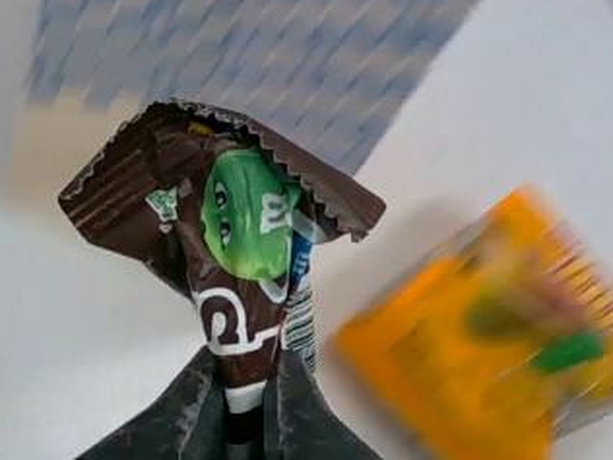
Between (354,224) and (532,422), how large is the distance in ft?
0.987

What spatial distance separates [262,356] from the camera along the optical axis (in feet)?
0.405

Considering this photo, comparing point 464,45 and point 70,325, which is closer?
point 70,325

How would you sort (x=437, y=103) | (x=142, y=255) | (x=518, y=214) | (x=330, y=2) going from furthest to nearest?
(x=437, y=103) → (x=518, y=214) → (x=330, y=2) → (x=142, y=255)

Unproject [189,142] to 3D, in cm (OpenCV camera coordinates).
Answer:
(-1.9, -1.4, 12.6)

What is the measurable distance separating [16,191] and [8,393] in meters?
0.104

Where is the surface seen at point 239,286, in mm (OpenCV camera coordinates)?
(-11, 9, 123)

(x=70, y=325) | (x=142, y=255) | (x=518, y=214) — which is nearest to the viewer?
(x=142, y=255)

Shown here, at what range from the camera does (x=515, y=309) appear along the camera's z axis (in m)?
0.400

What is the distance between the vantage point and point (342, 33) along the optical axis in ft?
0.862

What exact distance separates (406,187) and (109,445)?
1.391 feet

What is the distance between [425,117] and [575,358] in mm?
205

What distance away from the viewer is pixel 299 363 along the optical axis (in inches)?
5.21

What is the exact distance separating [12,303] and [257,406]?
285 mm

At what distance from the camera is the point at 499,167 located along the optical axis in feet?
1.789

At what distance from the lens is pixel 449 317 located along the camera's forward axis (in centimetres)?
38.4

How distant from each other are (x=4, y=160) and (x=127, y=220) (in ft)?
0.975

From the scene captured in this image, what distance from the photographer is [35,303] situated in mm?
376

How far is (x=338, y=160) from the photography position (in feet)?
1.022

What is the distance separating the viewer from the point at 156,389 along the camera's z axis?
38.2cm

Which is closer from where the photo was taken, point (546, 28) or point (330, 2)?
point (330, 2)

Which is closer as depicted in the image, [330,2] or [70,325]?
[330,2]

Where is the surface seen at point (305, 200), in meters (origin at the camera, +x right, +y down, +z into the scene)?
(0.000, -0.005, 0.126)
